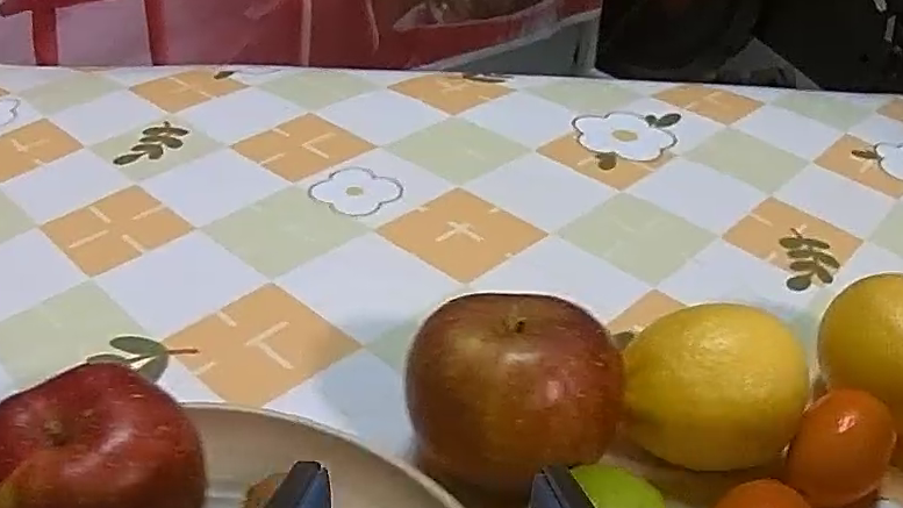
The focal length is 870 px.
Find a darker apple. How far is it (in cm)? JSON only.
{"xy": [516, 390], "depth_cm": 24.1}
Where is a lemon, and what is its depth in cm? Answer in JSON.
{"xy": [717, 386], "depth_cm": 25.7}
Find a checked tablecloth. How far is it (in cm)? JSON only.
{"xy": [328, 215], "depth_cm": 39.9}
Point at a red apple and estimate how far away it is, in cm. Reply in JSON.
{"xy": [86, 456], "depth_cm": 20.6}
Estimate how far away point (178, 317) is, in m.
0.34
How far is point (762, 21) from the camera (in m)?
1.36
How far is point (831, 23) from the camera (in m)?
1.22
